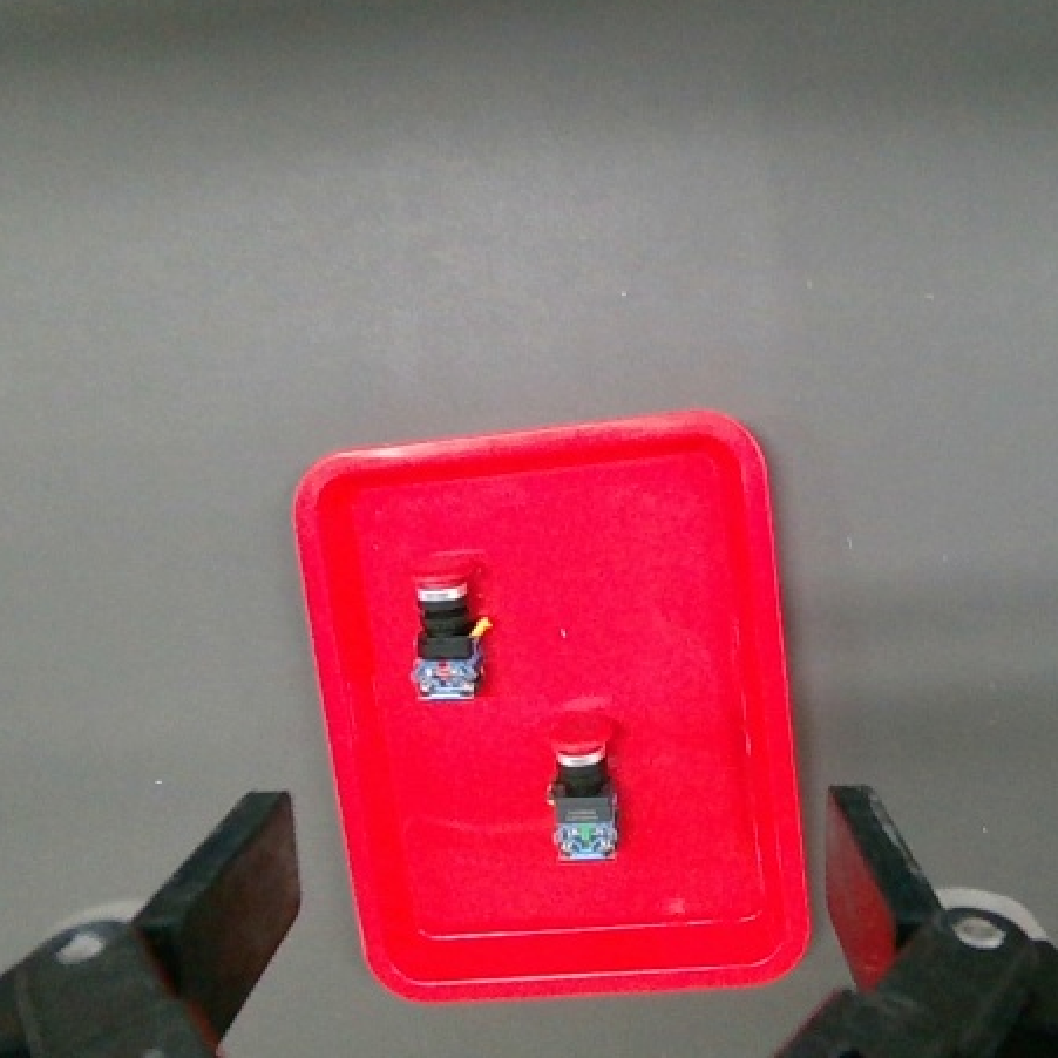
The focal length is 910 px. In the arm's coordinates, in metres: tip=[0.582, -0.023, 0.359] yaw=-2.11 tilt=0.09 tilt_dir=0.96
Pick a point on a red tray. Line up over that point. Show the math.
Red tray: at (618, 540)
Going straight down, the gripper lands at: (662, 561)
Gap right in the image ≈ -0.026 m
Gap up in the image ≈ 0.012 m
Image right, in the arm's axes = (cos(yaw), sin(yaw)) = (cos(-2.11), sin(-2.11)) = (-0.513, -0.858)
Image up, in the arm's axes = (-sin(yaw), cos(yaw)) = (0.858, -0.513)
Move = gap right × image right + gap up × image up = -0.026 × (-0.513, -0.858) + 0.012 × (0.858, -0.513) = (0.024, 0.016) m
New position = tip + move = (0.582, -0.023) + (0.024, 0.016) = (0.606, -0.007) m
Distance to move = √(0.024² + 0.016²) = 0.029 m
Lined up to begin with (within 0.02 m)? 0.029 ≥ 0.02, so no
